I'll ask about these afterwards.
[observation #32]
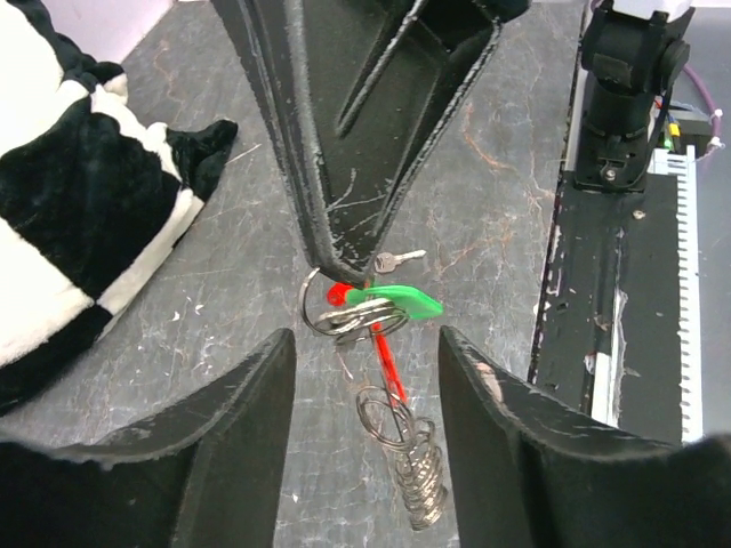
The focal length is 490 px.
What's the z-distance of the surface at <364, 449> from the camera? About 407 millimetres.
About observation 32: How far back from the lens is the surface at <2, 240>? About 415 millimetres.
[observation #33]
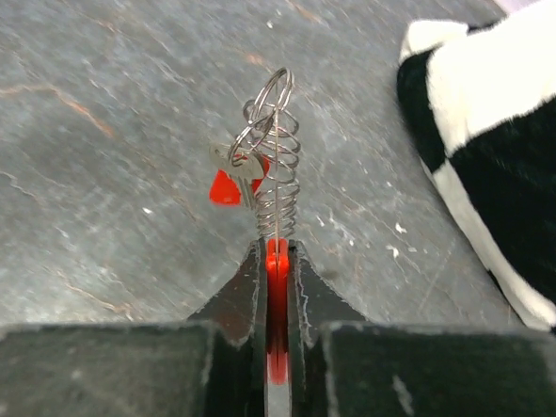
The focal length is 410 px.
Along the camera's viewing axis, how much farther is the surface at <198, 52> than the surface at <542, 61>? About 116 millimetres.
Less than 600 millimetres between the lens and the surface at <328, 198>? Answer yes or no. Yes.
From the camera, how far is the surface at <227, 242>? About 343 millimetres.
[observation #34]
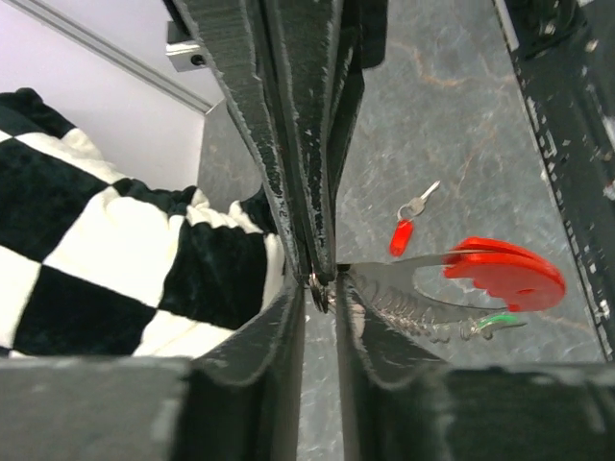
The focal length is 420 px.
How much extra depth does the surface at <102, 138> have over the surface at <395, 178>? About 315 millimetres.
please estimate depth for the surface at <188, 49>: About 151 millimetres.
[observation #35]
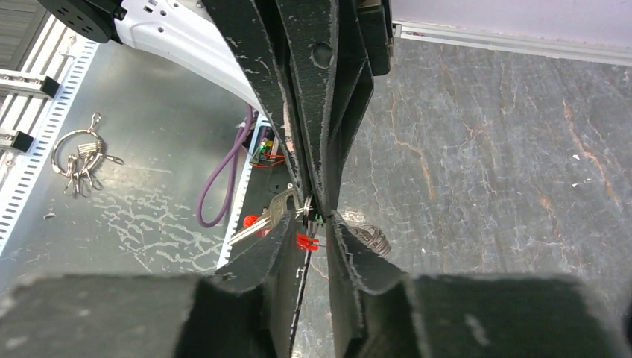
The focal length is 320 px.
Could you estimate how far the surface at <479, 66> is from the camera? About 556 millimetres.
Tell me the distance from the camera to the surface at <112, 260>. About 479 millimetres.
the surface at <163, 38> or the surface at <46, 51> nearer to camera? The surface at <163, 38>.
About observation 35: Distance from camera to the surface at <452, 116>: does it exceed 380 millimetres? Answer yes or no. Yes.
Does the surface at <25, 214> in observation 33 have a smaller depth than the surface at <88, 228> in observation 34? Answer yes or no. Yes.
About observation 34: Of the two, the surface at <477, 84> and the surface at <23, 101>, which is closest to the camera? The surface at <477, 84>.
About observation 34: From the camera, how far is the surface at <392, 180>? About 571 millimetres.
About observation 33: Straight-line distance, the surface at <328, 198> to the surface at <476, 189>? About 125 millimetres.
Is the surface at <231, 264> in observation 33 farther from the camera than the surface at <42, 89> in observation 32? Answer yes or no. No.
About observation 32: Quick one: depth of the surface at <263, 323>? About 489 millimetres.
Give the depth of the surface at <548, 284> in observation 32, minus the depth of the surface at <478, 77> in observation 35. -87 millimetres.
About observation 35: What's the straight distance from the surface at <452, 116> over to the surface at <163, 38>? About 434 millimetres.
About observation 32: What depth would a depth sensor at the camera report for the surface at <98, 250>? About 455 millimetres.
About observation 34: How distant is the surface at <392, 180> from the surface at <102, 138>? About 641 millimetres.
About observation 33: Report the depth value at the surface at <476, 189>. About 331 millimetres.
